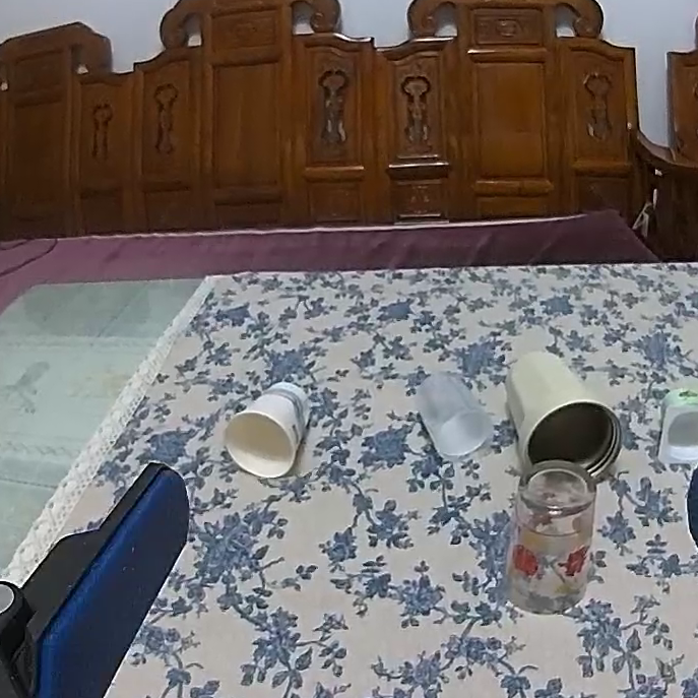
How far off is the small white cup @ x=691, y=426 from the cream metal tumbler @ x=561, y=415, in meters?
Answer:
Around 0.133m
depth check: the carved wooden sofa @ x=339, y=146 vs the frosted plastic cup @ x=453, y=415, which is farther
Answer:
The carved wooden sofa
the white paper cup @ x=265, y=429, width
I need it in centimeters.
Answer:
Around 7.1cm
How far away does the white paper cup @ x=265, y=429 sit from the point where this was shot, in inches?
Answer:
Around 21.5in
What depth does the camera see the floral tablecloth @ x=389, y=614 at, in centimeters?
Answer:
Around 41.7cm
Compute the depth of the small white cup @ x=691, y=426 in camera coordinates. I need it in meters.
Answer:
Around 0.555m
